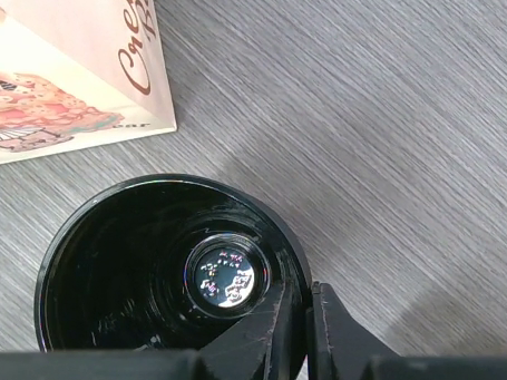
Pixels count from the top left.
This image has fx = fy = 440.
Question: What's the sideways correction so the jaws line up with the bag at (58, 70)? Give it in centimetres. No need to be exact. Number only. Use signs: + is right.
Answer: -9

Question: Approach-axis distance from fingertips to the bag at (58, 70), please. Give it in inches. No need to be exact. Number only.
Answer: 3

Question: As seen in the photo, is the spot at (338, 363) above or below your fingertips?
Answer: below

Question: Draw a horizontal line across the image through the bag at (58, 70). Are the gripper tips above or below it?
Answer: below

